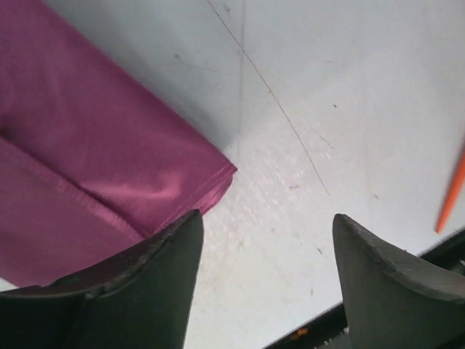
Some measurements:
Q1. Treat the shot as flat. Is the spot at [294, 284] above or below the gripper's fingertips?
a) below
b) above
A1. a

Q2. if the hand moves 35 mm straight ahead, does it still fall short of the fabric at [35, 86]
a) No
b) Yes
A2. b

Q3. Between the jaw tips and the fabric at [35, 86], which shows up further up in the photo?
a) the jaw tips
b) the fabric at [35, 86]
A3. b

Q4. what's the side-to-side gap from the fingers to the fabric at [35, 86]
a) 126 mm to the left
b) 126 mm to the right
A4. a

